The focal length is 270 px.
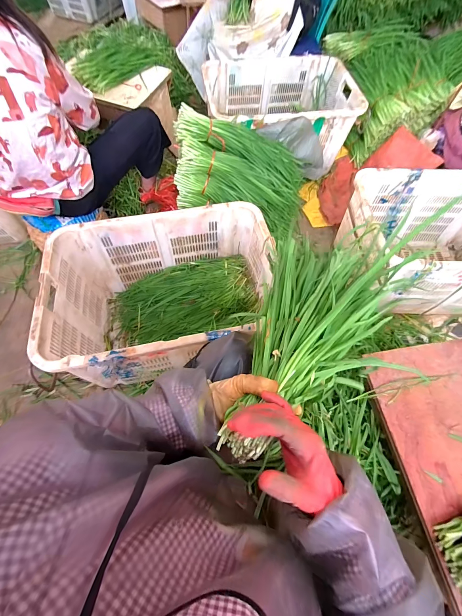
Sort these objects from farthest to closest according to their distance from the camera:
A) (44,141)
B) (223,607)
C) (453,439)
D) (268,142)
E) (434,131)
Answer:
1. (434,131)
2. (268,142)
3. (44,141)
4. (453,439)
5. (223,607)

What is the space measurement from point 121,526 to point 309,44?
80.86 inches

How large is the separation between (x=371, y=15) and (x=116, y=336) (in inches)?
90.02

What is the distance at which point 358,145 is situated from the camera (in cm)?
150.7

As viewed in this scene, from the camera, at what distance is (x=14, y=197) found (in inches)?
30.82

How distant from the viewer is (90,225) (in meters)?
0.827

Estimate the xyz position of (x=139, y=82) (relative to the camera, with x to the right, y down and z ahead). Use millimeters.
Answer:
(-395, -967, 1130)

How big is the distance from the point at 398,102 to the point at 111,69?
1369 mm

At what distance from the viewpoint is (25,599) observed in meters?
0.147

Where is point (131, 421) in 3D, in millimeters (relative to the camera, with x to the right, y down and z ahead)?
(-129, 146, 343)

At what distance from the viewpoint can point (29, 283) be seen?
1106 mm

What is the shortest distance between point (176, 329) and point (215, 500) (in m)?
0.704

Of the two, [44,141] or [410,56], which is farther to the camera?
[410,56]

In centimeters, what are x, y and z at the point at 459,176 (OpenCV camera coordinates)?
(88.2, -51.2, 106.7)

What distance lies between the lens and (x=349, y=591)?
0.273m

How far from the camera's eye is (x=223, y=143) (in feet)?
3.153

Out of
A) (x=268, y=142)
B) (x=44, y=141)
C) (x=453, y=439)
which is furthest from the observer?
(x=268, y=142)

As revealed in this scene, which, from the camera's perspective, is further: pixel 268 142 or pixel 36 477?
pixel 268 142

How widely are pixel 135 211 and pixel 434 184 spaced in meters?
1.266

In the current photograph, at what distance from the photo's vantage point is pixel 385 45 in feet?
4.799

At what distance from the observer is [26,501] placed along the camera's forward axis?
18.6 cm

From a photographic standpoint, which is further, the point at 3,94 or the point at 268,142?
the point at 268,142

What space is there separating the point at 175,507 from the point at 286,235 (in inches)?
41.87
